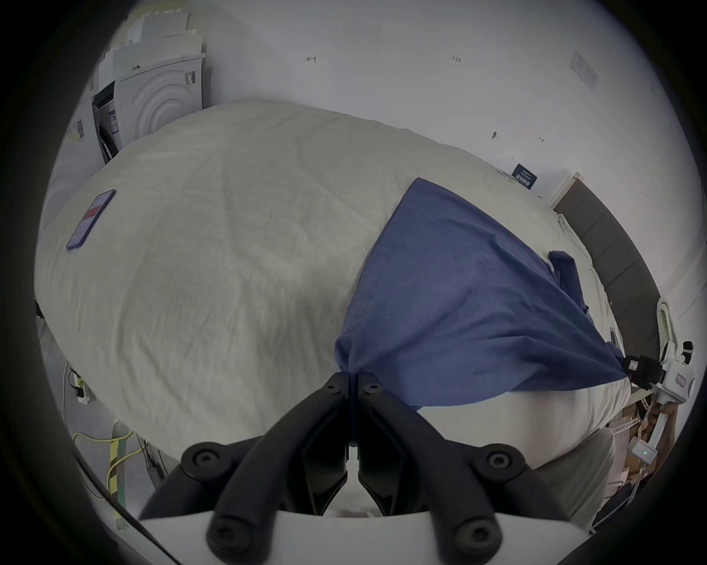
[request] Would the spot at pixel <217, 403> be more than 7 cm from the camera in this shot?
[reply] Yep.
[request] How much distance separates the camera from the spot at pixel <186, 183>? Tell me briefly.
[reply] From the viewpoint of this photo, the spot at pixel <186, 183> is 26.9 cm away.
[request] Where along the depth axis is the spot at pixel <292, 128>, counting from the camera? Tell me briefly.
[reply] Looking through the camera, the spot at pixel <292, 128> is about 47.3 cm away.
[request] The spot at pixel <411, 229> — depth? Tell me briefly.
[reply] The spot at pixel <411, 229> has a depth from the camera of 30.4 cm.
